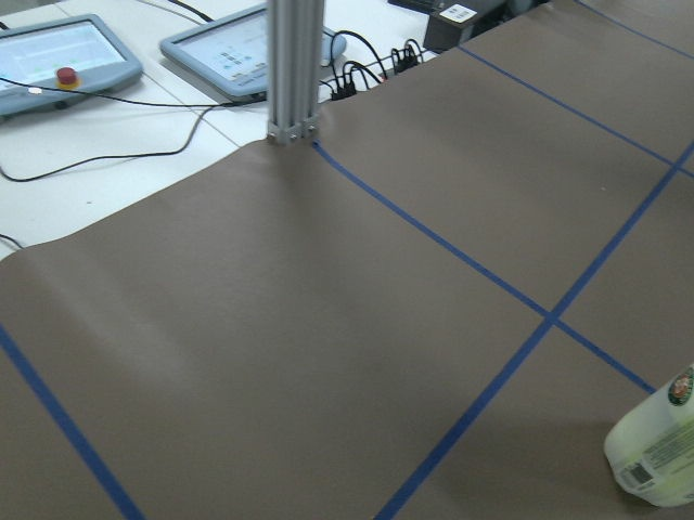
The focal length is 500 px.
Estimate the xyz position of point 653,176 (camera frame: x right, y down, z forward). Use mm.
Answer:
(430, -121, 704)

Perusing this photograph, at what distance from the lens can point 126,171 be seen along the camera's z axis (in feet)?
2.278

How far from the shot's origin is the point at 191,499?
37.1cm

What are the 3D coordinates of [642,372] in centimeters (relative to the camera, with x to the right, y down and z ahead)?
(29.0, 10.8, 49.2)

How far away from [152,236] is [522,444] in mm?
407

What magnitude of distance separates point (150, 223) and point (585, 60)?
808mm

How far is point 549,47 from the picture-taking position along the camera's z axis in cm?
92.1

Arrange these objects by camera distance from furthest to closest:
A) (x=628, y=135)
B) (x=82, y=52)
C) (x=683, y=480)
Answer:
(x=82, y=52), (x=628, y=135), (x=683, y=480)

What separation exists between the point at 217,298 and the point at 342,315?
0.121 metres

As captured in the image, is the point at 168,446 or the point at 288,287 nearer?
the point at 168,446

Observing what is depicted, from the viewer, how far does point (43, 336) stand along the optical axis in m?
0.438

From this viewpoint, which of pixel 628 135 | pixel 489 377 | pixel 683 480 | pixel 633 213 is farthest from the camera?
pixel 628 135

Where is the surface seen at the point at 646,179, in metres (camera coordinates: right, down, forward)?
(0.416, -0.115, 0.696)

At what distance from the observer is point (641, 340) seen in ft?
1.694

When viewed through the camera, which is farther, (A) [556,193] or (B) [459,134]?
(B) [459,134]

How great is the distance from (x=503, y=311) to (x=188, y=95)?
626mm

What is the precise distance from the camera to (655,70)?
0.915 metres

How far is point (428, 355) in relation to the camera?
47.4cm

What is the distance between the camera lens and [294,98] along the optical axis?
0.606 m

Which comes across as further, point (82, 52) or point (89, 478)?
point (82, 52)

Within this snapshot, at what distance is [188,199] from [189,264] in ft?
0.310

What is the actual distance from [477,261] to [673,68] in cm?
69.4

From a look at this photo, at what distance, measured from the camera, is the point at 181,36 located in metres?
0.915
